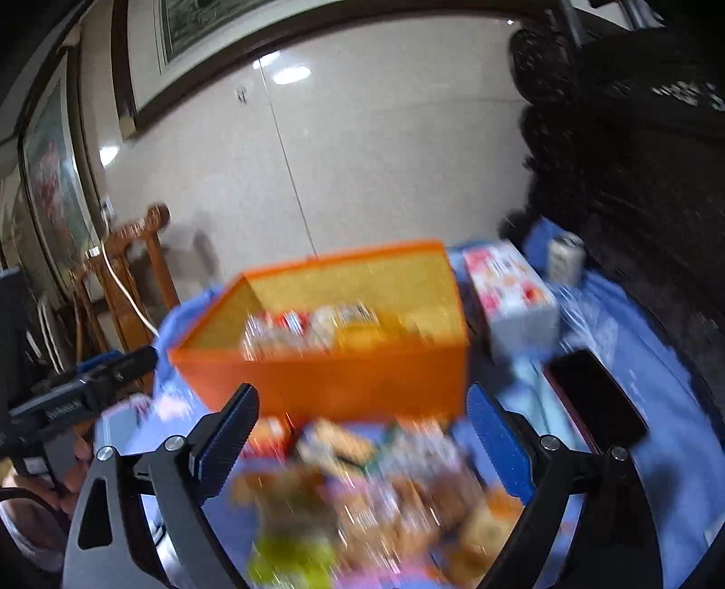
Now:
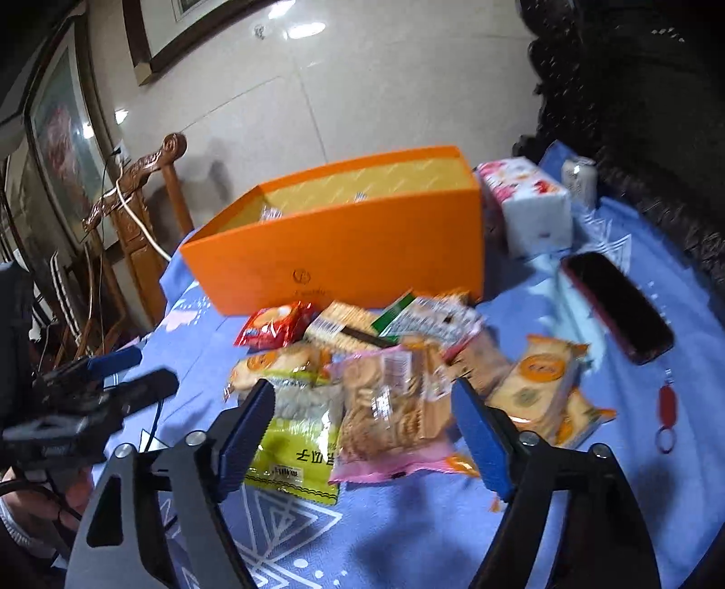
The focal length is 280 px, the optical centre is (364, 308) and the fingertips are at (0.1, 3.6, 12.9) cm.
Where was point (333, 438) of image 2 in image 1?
[329, 550]
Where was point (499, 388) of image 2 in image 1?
[469, 521]
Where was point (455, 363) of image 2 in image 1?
[433, 499]
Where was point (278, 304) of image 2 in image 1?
[268, 413]
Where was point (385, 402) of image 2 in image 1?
[373, 528]
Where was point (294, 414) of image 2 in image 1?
[293, 530]
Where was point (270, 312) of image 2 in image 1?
[264, 430]
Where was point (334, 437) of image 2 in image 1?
[330, 549]
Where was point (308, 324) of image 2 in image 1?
[300, 444]
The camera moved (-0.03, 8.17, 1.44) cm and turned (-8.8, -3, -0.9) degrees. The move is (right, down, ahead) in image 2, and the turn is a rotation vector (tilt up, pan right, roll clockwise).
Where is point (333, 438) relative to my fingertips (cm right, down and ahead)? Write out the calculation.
Match in image 1: (329, 550)
Lens distortion: too large to triangulate
Depth by eye ≈ 18.0 cm
Right of the camera ≈ -2.1 cm
Down from the camera ≈ 9.1 cm
Offset = (right, down, depth) − fingertips = (-2.1, 9.1, 18.0) − (0.1, 3.6, 12.9) = (-2.2, 5.5, 5.1) cm
Between the fingers? no
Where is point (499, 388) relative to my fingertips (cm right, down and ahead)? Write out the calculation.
Match in image 1: (469, 521)
Lens distortion: too large to triangulate
Depth by eye ≈ 15.0 cm
Right of the camera ≈ 8.2 cm
Down from the camera ≈ 4.8 cm
Offset = (right, down, depth) − fingertips = (8.2, 4.8, 15.0) − (0.1, 3.6, 12.9) = (8.1, 1.2, 2.1) cm
Between the fingers? no
